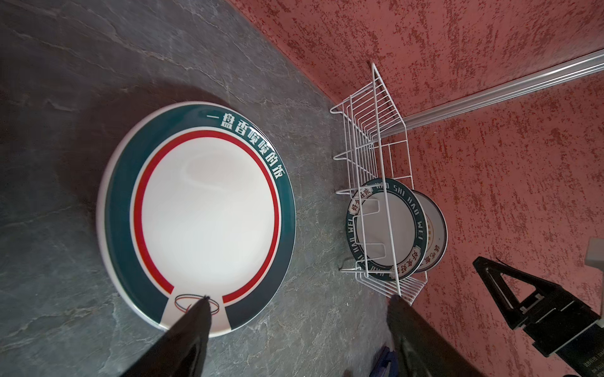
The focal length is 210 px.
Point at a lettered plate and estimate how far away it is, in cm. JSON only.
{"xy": [196, 211], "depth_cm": 20.5}
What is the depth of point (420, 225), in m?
0.349
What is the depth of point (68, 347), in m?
0.132
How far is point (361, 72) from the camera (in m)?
0.481
